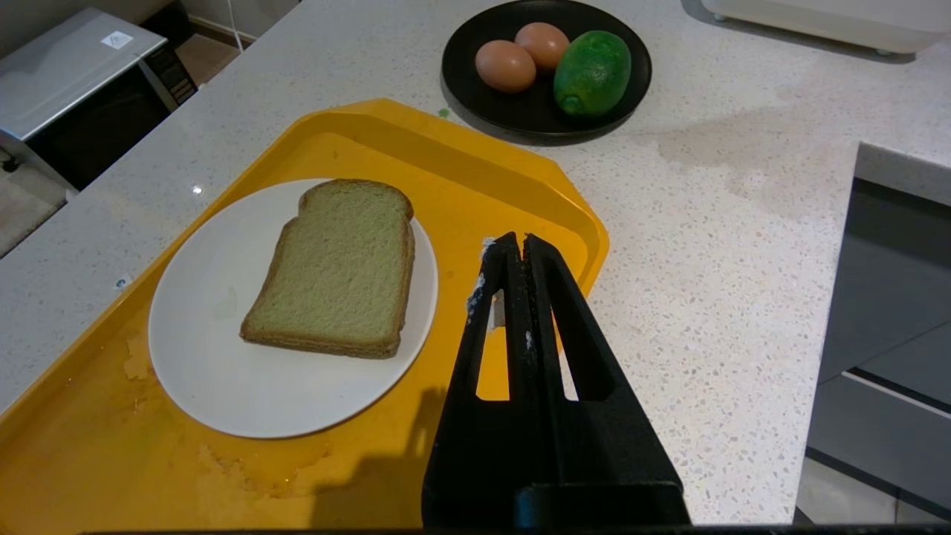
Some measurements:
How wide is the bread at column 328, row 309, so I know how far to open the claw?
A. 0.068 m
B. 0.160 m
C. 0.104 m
C.
